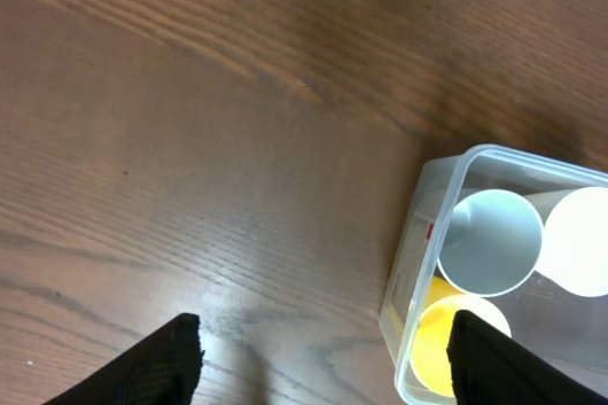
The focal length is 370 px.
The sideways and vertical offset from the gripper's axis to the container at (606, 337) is 29 cm right and 22 cm down.
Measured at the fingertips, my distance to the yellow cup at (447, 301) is 21 cm.
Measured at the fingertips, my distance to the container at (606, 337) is 42 cm.
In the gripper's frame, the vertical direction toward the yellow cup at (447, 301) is down.
